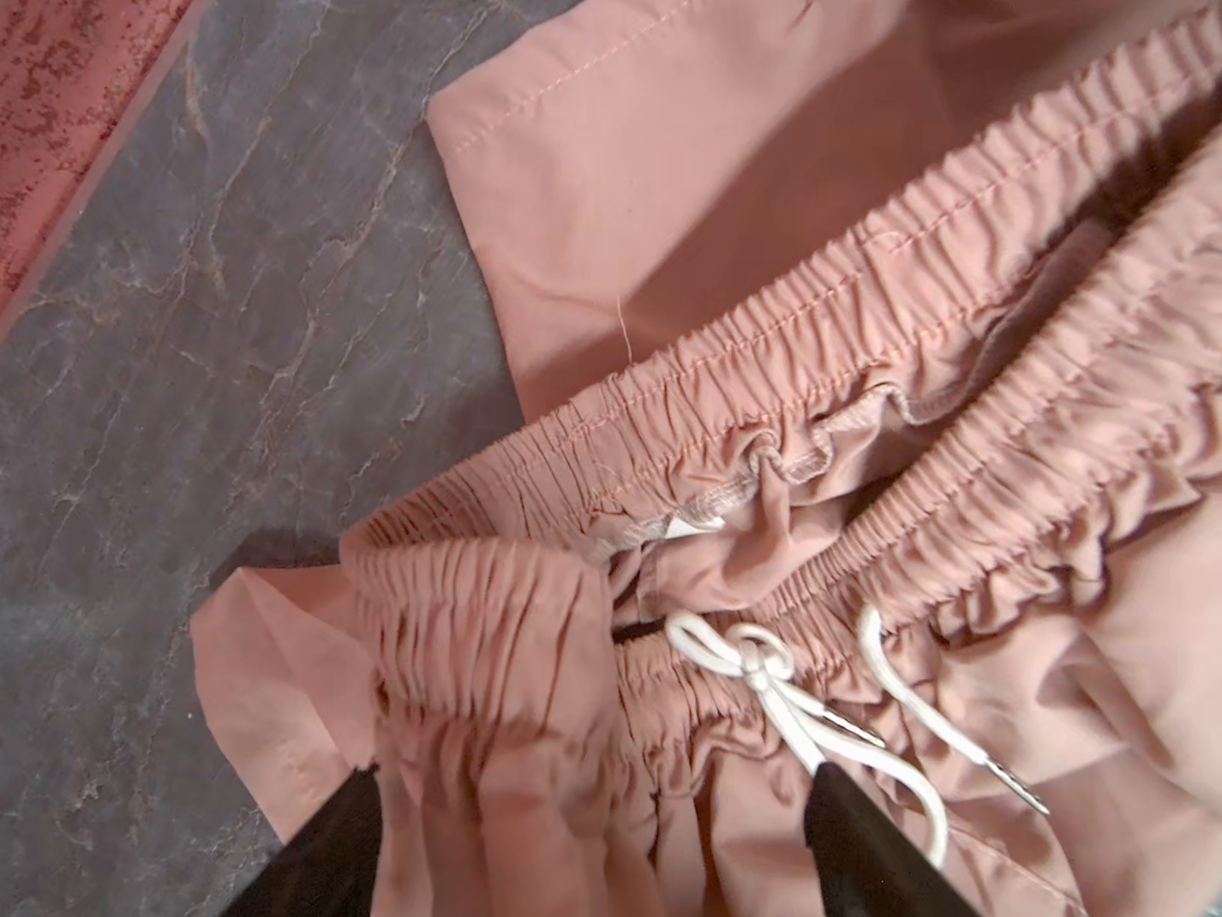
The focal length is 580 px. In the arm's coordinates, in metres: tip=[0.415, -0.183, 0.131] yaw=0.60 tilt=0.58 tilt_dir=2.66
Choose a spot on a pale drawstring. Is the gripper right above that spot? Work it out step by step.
Pale drawstring: at (746, 653)
Where the gripper would land: (674, 654)
Error right in the picture ≈ 0.022 m
Error up in the picture ≈ 0.002 m
Picture right, in the arm's axes = (cos(yaw), sin(yaw)) = (cos(0.60), sin(0.60)) = (0.825, 0.565)
Picture up, in the arm's axes = (-sin(yaw), cos(yaw)) = (-0.565, 0.825)
Move = error right × picture right + error up × picture up = 0.022 × (0.825, 0.565) + 0.002 × (-0.565, 0.825) = (0.017, 0.014) m
New position = tip + move = (0.415, -0.183) + (0.017, 0.014) = (0.432, -0.169) m
Distance to move = √(0.017² + 0.014²) = 0.022 m
Lined up (within 0.02 m)? 0.022 ≥ 0.02, so no
